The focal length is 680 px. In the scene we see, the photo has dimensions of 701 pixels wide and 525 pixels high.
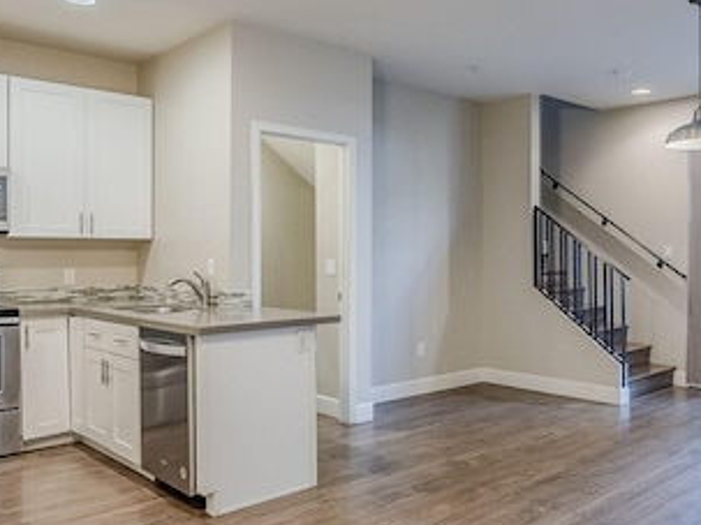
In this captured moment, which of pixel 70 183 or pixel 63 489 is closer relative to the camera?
pixel 63 489

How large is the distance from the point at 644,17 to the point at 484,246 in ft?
10.1

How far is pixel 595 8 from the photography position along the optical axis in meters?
4.11

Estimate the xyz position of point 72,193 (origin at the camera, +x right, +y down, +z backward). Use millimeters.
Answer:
(-1922, -493, -5300)

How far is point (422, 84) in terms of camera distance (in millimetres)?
6231

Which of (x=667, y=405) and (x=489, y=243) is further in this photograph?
(x=489, y=243)

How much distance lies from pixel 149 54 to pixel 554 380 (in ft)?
14.3

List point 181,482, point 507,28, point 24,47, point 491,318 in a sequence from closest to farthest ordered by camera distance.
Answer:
point 181,482 → point 507,28 → point 24,47 → point 491,318

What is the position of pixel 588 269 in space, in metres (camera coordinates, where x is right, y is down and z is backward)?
(2.55, 0.07, -6.97)

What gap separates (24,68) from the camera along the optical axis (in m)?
5.41

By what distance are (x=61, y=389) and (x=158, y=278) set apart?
103 cm

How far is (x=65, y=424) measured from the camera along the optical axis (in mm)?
5008

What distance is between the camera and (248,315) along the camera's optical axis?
3908 mm

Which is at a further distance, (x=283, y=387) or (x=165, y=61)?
(x=165, y=61)

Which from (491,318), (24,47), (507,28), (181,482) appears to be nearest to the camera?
(181,482)

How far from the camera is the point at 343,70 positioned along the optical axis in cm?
522

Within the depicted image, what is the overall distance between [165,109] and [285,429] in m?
2.84

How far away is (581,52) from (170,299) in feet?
11.8

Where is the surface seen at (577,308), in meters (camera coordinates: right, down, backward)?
(2.23, 0.45, -6.43)

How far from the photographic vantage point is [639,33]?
177 inches

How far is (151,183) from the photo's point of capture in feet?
18.4

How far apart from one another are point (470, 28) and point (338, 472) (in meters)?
3.02

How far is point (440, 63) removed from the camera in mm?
5513
